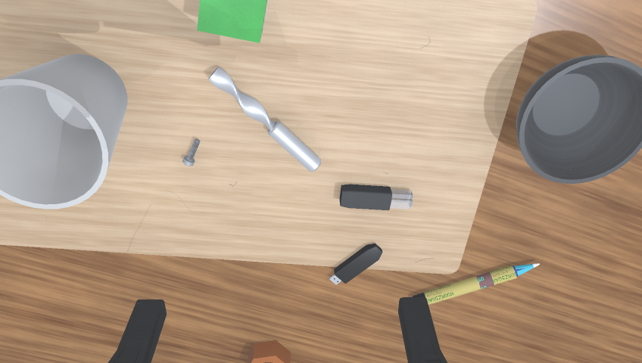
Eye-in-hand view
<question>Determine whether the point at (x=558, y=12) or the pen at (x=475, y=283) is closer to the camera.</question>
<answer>the point at (x=558, y=12)</answer>
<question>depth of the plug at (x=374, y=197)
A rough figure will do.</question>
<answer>37 centimetres</answer>
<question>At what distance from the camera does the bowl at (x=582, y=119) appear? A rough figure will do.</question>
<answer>36 centimetres</answer>
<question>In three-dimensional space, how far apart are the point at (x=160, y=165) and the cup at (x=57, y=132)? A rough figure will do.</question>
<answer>7 centimetres</answer>
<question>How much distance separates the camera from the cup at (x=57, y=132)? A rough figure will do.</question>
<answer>33 centimetres</answer>
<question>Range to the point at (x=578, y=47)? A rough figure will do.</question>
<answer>34 centimetres</answer>
